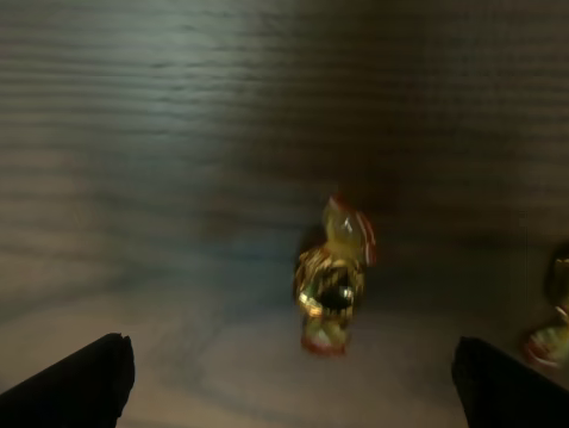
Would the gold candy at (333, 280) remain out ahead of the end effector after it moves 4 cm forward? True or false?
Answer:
False
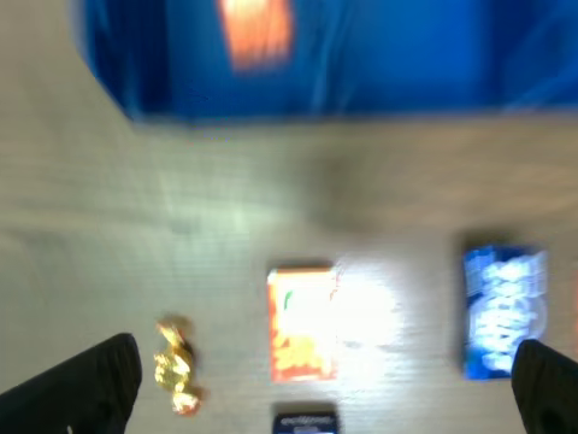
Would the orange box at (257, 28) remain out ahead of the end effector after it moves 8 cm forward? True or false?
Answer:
True
